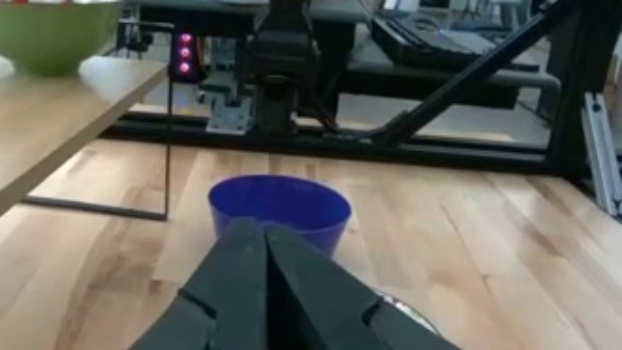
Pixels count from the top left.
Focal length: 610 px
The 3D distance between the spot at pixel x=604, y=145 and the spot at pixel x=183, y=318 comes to 81 centimetres.
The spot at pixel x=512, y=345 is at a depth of 47 centimetres.
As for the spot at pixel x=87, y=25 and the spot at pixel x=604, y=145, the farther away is the spot at pixel x=604, y=145.
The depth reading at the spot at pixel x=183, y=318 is 7 centimetres.
